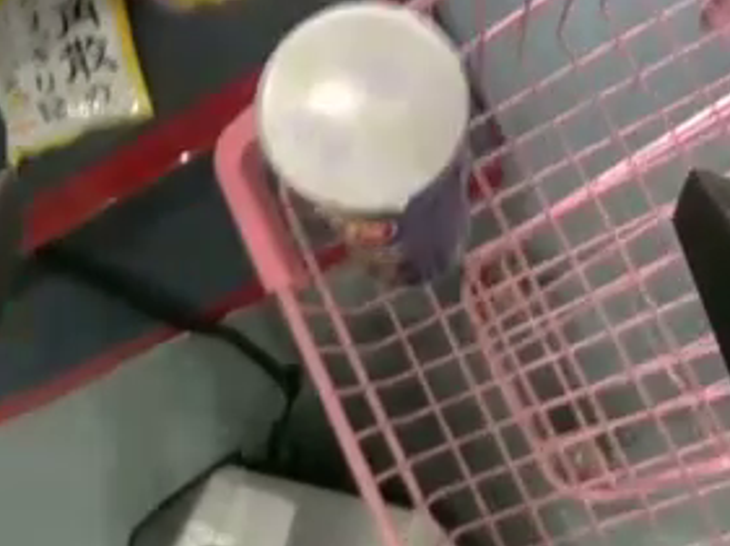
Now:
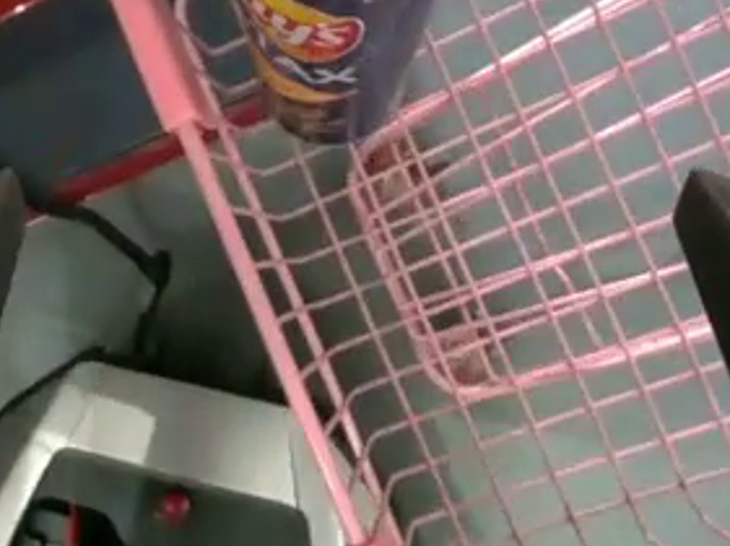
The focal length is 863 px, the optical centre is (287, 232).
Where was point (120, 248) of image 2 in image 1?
[258, 361]
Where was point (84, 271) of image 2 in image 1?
[225, 382]
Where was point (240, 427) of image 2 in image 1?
[367, 529]
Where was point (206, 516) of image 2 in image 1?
out of view
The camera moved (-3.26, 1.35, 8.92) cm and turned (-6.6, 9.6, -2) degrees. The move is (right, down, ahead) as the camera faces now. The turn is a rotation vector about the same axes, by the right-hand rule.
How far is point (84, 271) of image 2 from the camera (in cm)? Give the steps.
Match in image 1: (225, 382)
Lens distortion: small
With the camera's turn undone = (225, 382) rotated by (6.6, -9.6, 2) degrees = (75, 279)
Parallax in x = 75 - 84 = -9 px, too small to triangulate
Estimated depth ≈ 104.2 cm
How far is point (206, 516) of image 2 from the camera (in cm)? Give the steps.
Match in image 1: out of view, so can't triangulate
Estimated depth ≈ 84.7 cm
